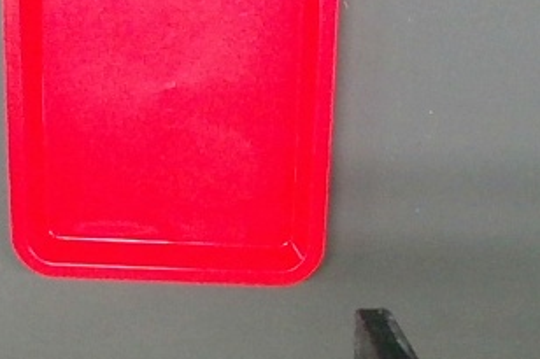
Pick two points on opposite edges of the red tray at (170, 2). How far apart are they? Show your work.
Physical size ≈ 26.4 cm
Opposite edges: (8, 78), (334, 80)
Size in the image = sqrt((334 - 8)^2 + (80 - 78)^2) = 326 px
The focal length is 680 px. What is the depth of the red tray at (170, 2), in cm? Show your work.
Distance = focal length * physical size / size in the image = 680 * 26.4 / 326 = 55.1 cm
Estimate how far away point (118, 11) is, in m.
0.565
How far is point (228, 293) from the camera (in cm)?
60.4
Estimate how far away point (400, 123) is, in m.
0.571
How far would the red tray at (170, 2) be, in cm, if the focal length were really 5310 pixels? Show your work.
Distance = focal length * physical size / size in the image = 5310 * 26.4 / 326 = 430.0 cm
